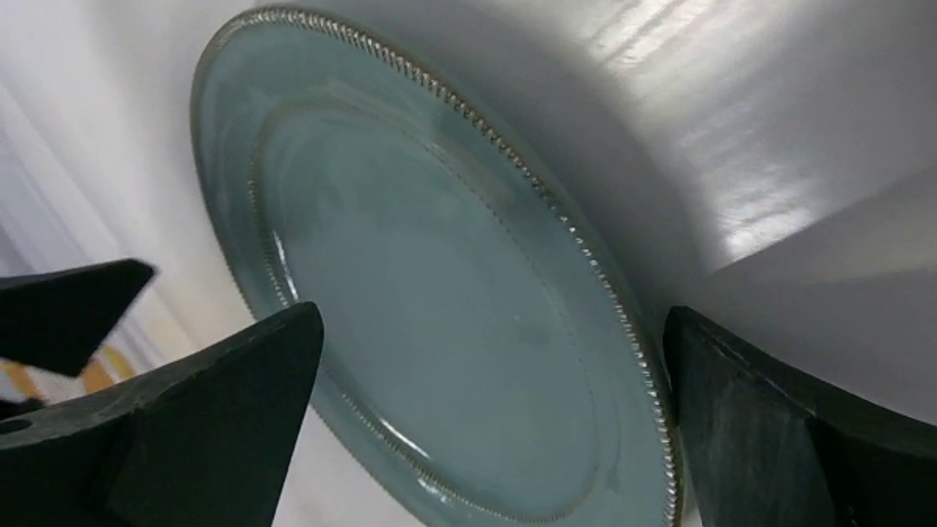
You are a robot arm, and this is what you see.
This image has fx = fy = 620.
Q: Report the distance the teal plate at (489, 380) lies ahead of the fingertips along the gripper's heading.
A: 1.0 centimetres ahead.
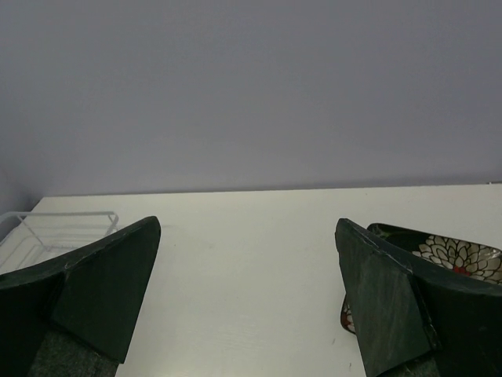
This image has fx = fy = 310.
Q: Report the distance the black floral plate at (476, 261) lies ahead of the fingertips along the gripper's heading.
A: 12.3 centimetres ahead.
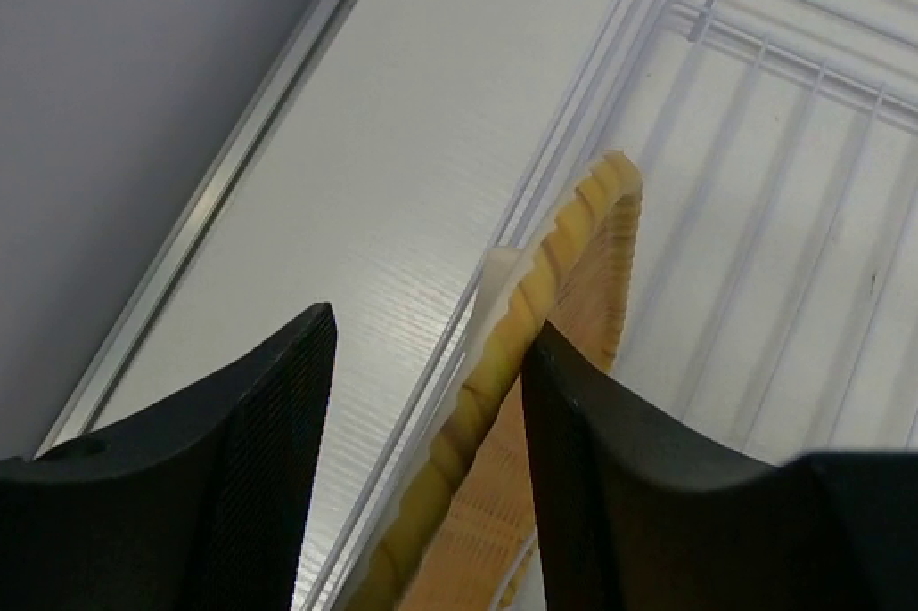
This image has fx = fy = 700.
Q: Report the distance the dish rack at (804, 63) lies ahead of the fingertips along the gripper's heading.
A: 21.7 centimetres ahead.
